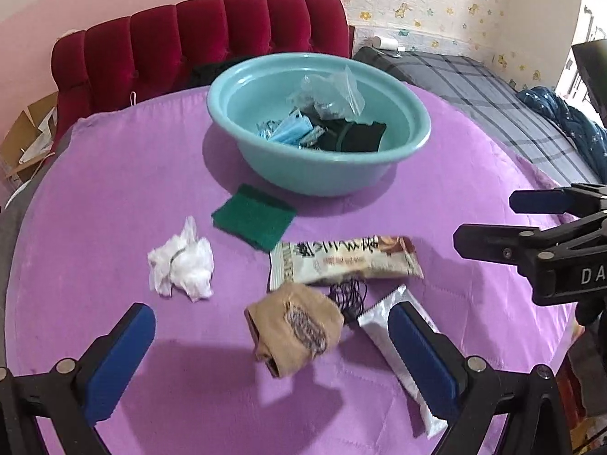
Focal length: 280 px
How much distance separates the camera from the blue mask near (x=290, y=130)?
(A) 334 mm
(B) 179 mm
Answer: A
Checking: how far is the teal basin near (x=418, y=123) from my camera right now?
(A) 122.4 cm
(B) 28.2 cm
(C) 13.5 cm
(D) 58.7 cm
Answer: B
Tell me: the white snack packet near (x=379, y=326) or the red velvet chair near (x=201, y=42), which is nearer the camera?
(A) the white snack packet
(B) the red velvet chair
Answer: A
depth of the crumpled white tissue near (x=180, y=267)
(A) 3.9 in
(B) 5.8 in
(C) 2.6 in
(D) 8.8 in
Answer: D
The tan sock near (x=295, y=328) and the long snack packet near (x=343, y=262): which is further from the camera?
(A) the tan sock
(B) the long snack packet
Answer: B
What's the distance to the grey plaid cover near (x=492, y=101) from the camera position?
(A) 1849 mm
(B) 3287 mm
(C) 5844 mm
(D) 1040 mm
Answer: D
